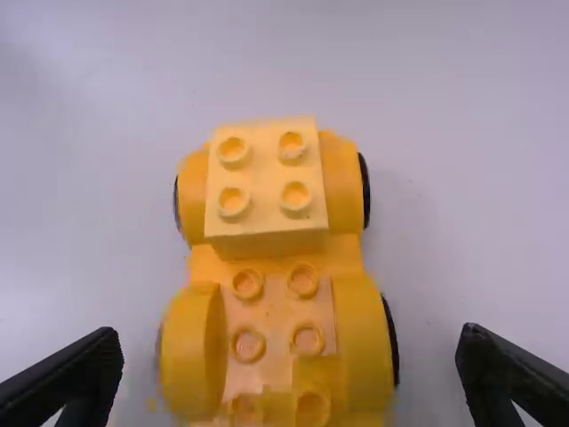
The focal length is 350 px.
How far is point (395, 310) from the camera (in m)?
0.114
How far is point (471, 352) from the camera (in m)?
0.087
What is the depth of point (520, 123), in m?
0.144
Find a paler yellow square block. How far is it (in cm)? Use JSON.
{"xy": [267, 182], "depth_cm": 9.4}
